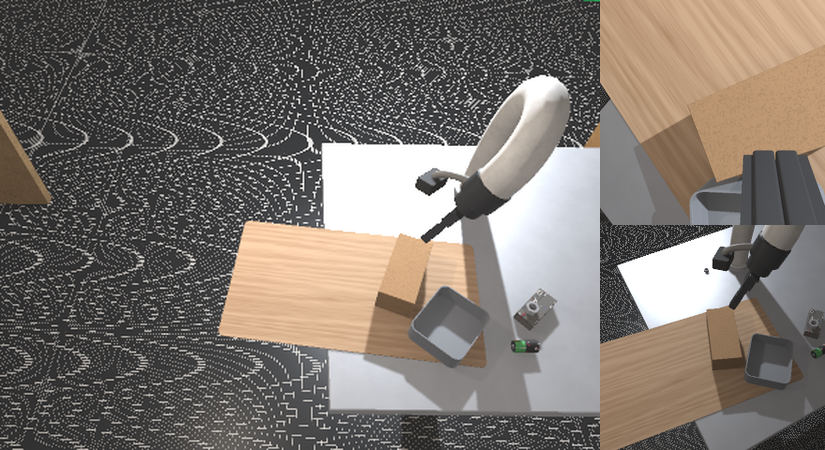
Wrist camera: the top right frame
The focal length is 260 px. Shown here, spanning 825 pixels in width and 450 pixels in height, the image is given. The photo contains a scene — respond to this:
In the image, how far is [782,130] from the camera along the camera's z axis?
223 millimetres

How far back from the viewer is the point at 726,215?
1.037 feet

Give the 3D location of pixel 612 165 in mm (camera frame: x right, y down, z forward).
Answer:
(-135, 72, 380)

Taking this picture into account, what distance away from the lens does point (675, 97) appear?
13.13 inches

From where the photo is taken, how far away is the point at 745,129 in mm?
235

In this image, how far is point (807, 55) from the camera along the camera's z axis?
20.9 cm

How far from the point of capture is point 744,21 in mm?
292

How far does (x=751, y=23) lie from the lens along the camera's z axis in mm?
289

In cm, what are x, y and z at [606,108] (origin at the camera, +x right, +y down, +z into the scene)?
(-14.4, -0.5, 37.7)

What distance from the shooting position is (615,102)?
0.368 meters

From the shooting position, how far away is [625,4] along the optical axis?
351 mm
